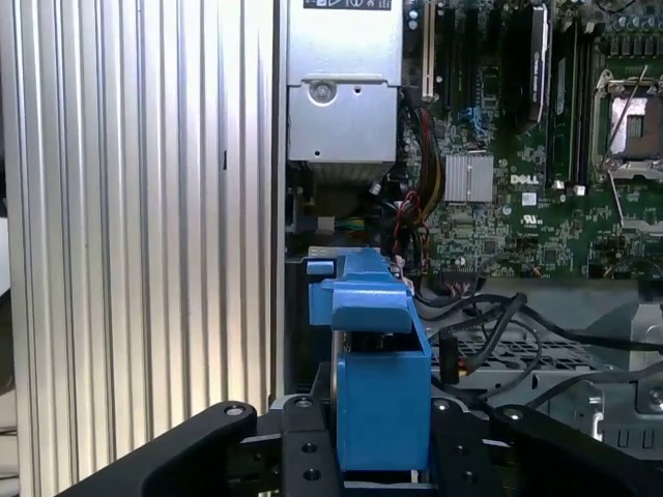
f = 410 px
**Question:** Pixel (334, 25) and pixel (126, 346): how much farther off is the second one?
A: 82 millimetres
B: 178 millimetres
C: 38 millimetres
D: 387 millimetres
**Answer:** B

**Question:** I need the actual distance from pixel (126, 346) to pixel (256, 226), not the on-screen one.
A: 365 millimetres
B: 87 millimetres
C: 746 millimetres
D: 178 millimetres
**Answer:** D

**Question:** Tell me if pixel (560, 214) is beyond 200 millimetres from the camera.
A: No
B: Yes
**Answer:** B

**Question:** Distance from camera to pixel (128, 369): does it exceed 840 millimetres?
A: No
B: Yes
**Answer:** A

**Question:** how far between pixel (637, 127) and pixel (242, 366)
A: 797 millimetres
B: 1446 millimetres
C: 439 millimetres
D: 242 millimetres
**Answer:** C

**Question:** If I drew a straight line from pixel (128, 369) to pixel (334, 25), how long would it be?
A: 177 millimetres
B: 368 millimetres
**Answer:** B

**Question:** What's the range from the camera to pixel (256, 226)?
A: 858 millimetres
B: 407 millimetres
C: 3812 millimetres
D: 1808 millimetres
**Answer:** B

